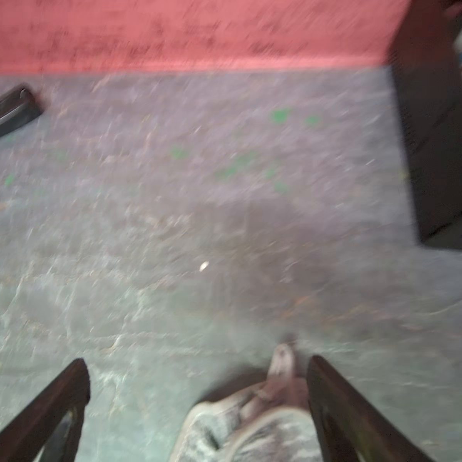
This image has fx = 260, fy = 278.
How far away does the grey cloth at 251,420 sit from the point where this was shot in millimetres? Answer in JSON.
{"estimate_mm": 178}

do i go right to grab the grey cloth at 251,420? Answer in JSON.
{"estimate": true}

